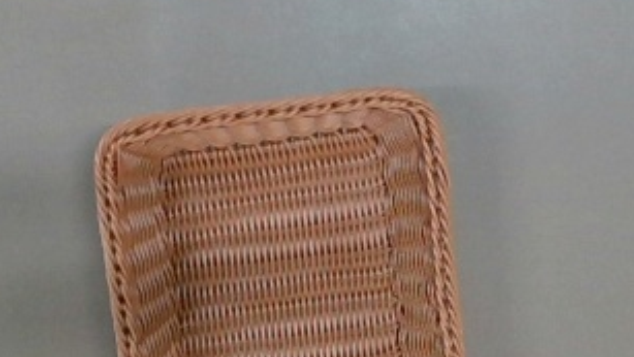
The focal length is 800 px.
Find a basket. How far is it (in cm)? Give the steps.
Pixel: (277, 234)
Endpoints: (121, 353), (460, 316)
Size in pixels = √((460 - 121)² + (353 - 316)²) = 341 px
Real size ≈ 24.1 cm
Depth = focal length · real size / size in pixels = 800 · 24.1 / 341 = 56.5 cm
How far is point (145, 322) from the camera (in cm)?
57.7
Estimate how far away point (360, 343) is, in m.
0.622
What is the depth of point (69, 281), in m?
0.617
